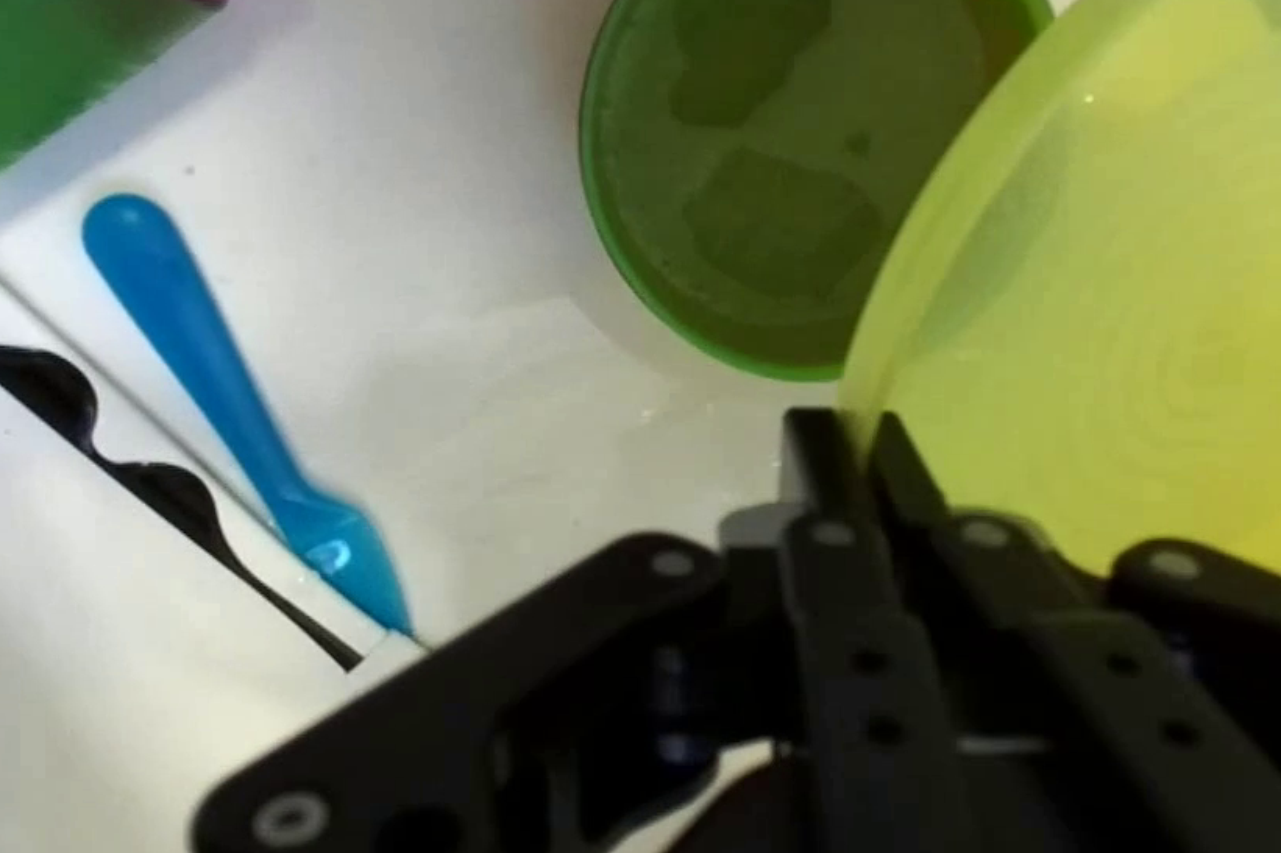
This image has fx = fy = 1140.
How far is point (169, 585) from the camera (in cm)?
31.9
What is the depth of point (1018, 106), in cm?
14.8
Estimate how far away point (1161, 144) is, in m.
0.171
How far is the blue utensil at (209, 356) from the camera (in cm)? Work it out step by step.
Physical size ≈ 14.1 cm
Opposite edges: (105, 200), (390, 628)
Apparent size = √((390 - 105)² + (628 - 200)²) = 514 px
Depth = focal length × physical size / apparent size = 1140 × 14.1 / 514 = 31.3 cm
